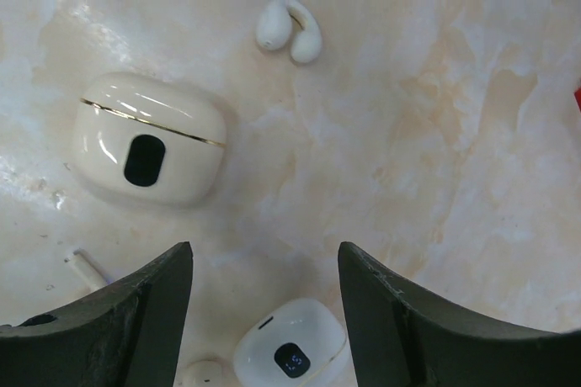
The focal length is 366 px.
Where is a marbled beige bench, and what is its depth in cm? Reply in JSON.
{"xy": [440, 126], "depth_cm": 18.2}
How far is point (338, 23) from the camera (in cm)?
15.8
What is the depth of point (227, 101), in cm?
15.4
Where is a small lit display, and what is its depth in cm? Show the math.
Pixel: (292, 354)
Edge pixels: (282, 368), (302, 351)
Apparent size = √((302 - 282)² + (368 - 351)²) = 26 px
Actual size ≈ 1.2 cm
Depth = focal length · actual size / apparent size = 366 · 1.2 / 26 = 16.9 cm
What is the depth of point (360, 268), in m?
0.116
